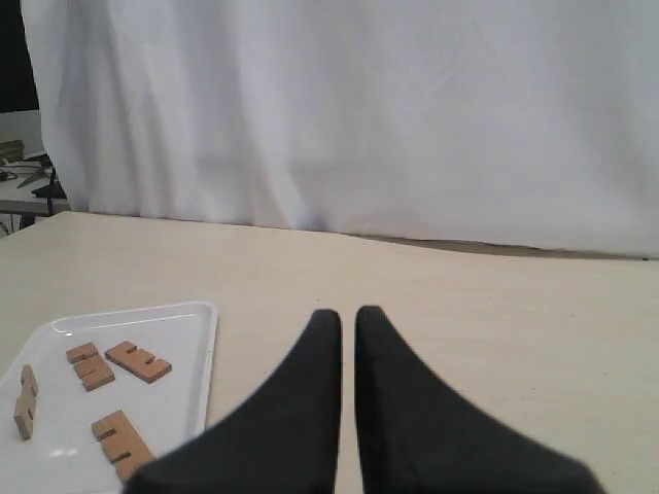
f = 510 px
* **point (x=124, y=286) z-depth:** 67 cm
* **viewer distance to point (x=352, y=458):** 39 cm
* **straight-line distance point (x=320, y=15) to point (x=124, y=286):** 44 cm
